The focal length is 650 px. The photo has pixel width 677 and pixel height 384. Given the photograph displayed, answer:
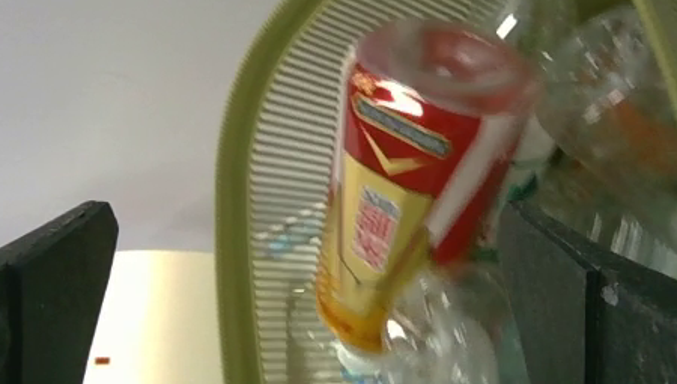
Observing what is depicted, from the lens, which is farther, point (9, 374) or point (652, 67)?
point (652, 67)

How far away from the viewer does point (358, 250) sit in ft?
0.877

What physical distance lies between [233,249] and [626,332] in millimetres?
282

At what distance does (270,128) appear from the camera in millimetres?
374

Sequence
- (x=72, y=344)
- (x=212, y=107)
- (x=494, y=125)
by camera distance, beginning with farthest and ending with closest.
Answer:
(x=212, y=107) → (x=494, y=125) → (x=72, y=344)

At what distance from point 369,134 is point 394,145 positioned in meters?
0.011

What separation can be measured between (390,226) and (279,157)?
142 mm

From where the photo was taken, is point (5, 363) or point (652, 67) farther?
point (652, 67)

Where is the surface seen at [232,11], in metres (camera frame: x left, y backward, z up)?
(0.069, -0.417, 0.118)

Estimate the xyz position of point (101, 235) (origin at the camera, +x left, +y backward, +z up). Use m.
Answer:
(0.051, -0.142, -0.009)

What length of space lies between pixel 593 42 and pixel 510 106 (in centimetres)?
5.5

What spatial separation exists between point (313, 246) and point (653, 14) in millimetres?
243

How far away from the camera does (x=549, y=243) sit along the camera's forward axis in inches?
4.59

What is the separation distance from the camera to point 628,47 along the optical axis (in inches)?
9.23

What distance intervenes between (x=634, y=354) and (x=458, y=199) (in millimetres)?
155

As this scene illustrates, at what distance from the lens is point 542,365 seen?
0.123 metres

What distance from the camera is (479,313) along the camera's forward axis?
23.6 centimetres

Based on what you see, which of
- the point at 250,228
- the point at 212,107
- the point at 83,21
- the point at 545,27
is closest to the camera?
the point at 545,27

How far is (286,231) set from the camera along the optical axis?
372 millimetres

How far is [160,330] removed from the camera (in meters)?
0.651

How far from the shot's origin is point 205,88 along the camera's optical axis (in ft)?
1.669

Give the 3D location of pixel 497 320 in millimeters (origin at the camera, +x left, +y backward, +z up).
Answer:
(-56, -235, -45)
